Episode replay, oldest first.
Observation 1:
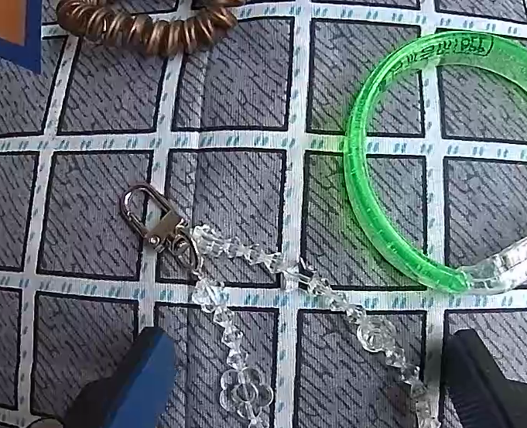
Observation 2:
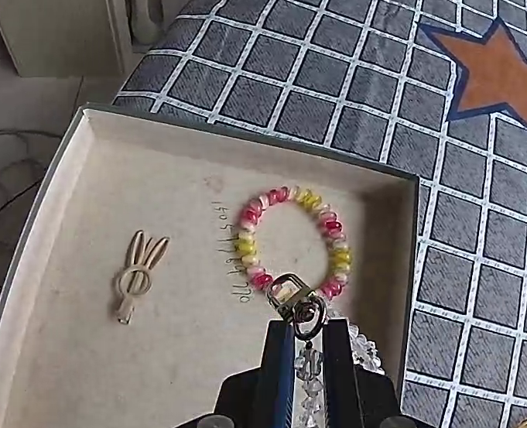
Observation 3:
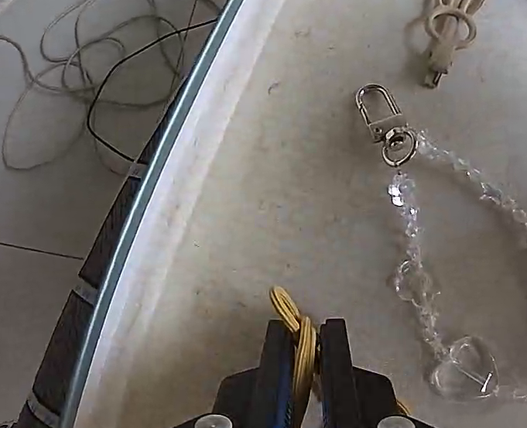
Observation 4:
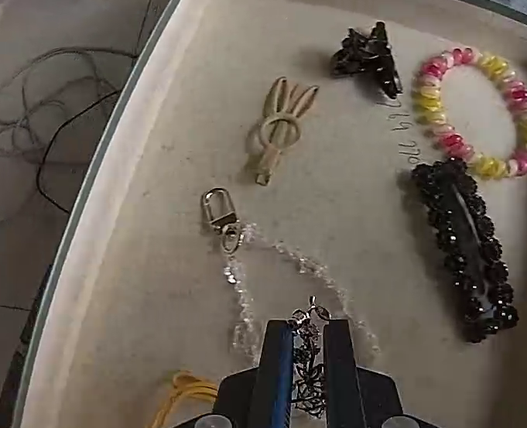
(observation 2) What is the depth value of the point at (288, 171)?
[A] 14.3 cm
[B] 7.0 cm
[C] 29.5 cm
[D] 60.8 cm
[C]

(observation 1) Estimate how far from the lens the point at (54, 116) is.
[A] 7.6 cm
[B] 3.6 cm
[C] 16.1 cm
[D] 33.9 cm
[C]

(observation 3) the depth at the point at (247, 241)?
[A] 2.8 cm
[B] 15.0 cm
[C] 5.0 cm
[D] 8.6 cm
[B]

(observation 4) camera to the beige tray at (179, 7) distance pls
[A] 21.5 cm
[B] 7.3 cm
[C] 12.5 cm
[A]

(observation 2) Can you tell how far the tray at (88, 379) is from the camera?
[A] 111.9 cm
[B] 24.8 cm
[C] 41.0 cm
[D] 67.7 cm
[B]

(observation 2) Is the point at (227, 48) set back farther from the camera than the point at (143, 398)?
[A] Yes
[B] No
[A]

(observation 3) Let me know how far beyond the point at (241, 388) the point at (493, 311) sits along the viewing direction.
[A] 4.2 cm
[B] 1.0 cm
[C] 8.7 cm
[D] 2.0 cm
[A]

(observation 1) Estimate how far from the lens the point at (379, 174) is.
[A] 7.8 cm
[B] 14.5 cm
[B]

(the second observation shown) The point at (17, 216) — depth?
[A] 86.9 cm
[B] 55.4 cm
[A]

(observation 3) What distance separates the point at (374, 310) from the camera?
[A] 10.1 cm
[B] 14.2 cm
[B]

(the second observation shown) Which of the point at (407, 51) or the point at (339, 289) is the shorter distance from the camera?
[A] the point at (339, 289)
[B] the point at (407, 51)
[A]

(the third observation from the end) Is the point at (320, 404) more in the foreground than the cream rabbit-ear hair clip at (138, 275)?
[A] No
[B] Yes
[B]

